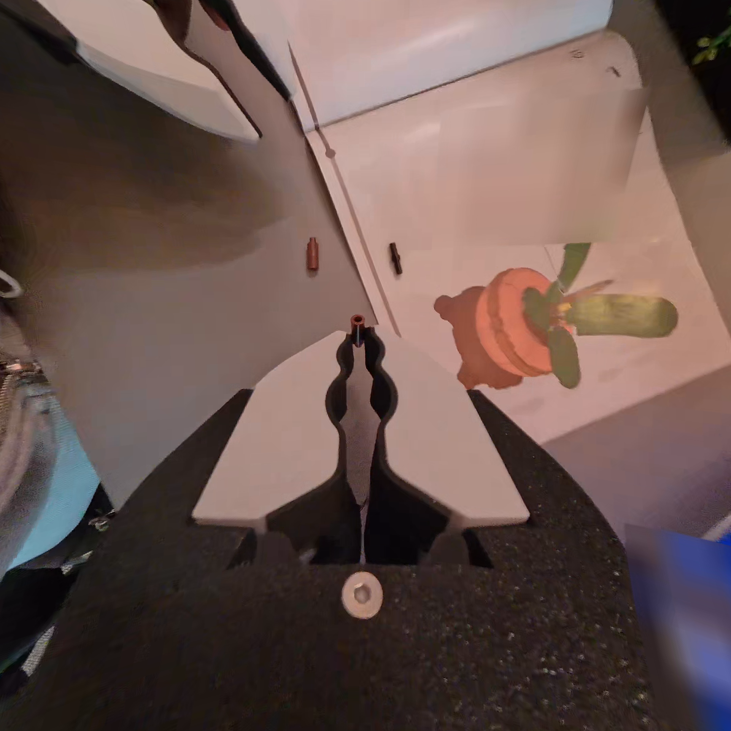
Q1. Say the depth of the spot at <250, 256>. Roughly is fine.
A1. approx. 17 centimeters

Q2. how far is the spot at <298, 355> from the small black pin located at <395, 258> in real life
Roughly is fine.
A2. approx. 9 centimeters

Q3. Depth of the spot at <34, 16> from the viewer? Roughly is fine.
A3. approx. 10 centimeters

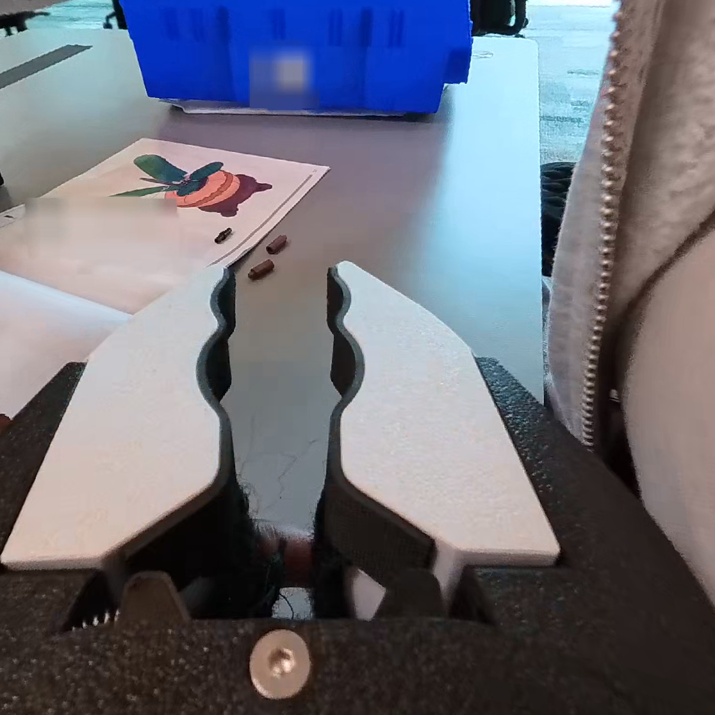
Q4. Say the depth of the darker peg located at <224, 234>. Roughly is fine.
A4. approx. 30 centimeters

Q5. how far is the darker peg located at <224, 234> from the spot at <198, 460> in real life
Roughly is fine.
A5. approx. 25 centimeters

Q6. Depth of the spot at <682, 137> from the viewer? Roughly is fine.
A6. approx. 9 centimeters

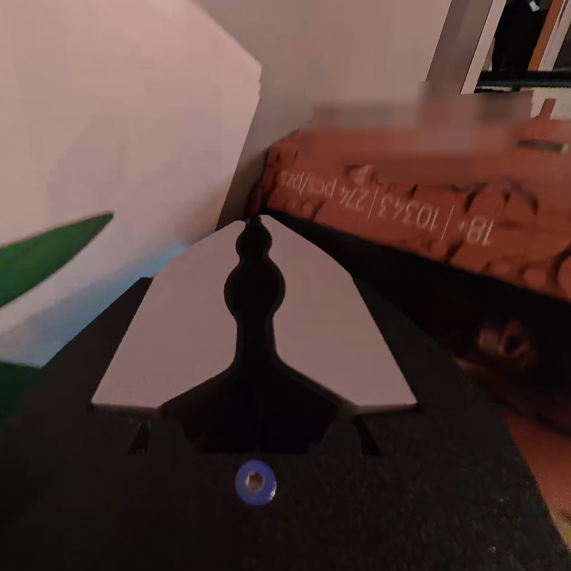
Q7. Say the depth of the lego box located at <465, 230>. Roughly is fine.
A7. approx. 10 centimeters

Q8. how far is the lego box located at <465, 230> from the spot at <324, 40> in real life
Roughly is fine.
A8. approx. 10 centimeters

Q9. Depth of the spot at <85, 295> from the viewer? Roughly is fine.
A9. approx. 9 centimeters

